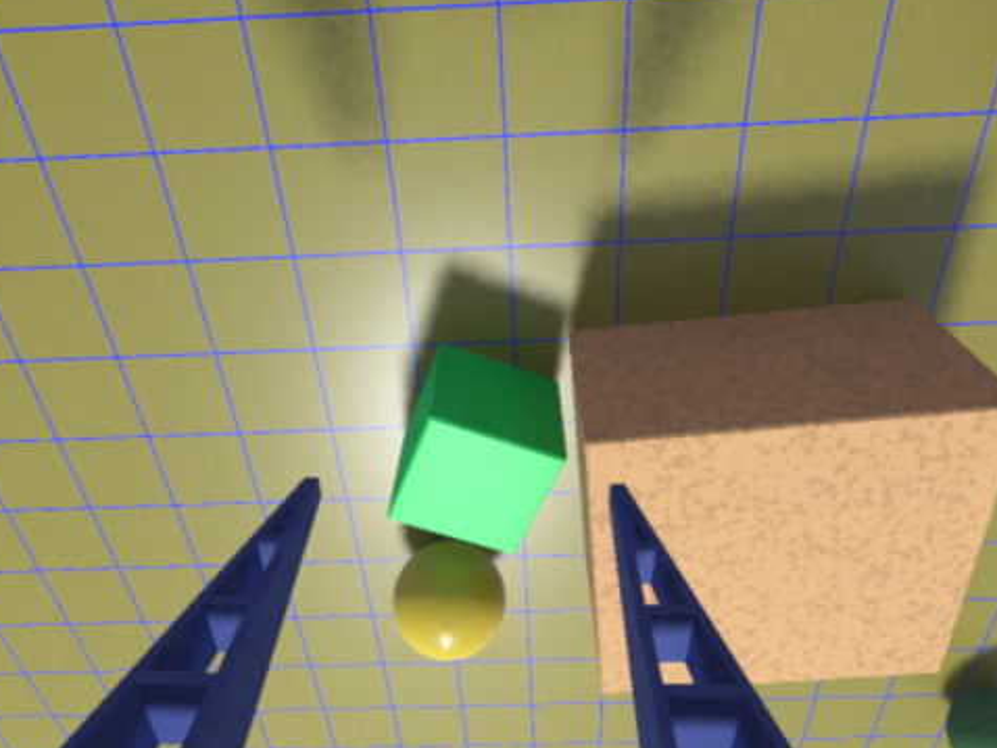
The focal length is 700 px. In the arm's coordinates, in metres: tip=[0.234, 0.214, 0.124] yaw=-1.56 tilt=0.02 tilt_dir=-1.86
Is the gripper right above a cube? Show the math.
Cube: pixel (478, 451)
Where the gripper would land: (477, 326)
Gap right in the image ≈ 0.002 m
Gap up in the image ≈ -0.018 m
Image right, in the arm's axes = (cos(yaw), sin(yaw)) = (cos(-1.56), sin(-1.56)) = (0.011, -1.000)
Image up, in the arm's axes = (-sin(yaw), cos(yaw)) = (1.000, 0.011)
Move = gap right × image right + gap up × image up = 0.002 × (0.011, -1.000) + (-0.018) × (1.000, 0.011) = (-0.018, -0.002) m
Target = tip + move = (0.234, 0.214) + (-0.018, -0.002) = (0.216, 0.212) m
Length of the move = √((-0.018)² + (-0.002)²) = 0.018 m
Lined up (within 0.02 m)? 0.018 < 0.02, so yes
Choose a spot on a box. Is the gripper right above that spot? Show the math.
Box: pixel (795, 480)
Where the gripper would land: (477, 326)
Gap right in the image ≈ 0.088 m
Gap up in the image ≈ -0.013 m
Image right, in the arm's axes = (cos(yaw), sin(yaw)) = (cos(-1.56), sin(-1.56)) = (0.011, -1.000)
Image up, in the arm's axes = (-sin(yaw), cos(yaw)) = (1.000, 0.011)
Move = gap right × image right + gap up × image up = 0.088 × (0.011, -1.000) + (-0.013) × (1.000, 0.011) = (-0.012, -0.088) m
Target = tip + move = (0.234, 0.214) + (-0.012, -0.088) = (0.222, 0.126) m
Length of the move = √((-0.012)² + (-0.088)²) = 0.089 m
Lined up (within 0.02 m)? 0.089 ≥ 0.02, so no
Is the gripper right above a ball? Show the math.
Ball: pixel (449, 601)
Where the gripper would land: (477, 326)
Gap right in the image ≈ -0.009 m
Gap up in the image ≈ -0.092 m
Image right, in the arm's axes = (cos(yaw), sin(yaw)) = (cos(-1.56), sin(-1.56)) = (0.011, -1.000)
Image up, in the arm's axes = (-sin(yaw), cos(yaw)) = (1.000, 0.011)
Move = gap right × image right + gap up × image up = -0.009 × (0.011, -1.000) + (-0.092) × (1.000, 0.011) = (-0.092, 0.008) m
Target = tip + move = (0.234, 0.214) + (-0.092, 0.008) = (0.142, 0.222) m
Length of the move = √((-0.092)² + 0.008²) = 0.092 m
Lined up (within 0.02 m)? 0.092 ≥ 0.02, so no
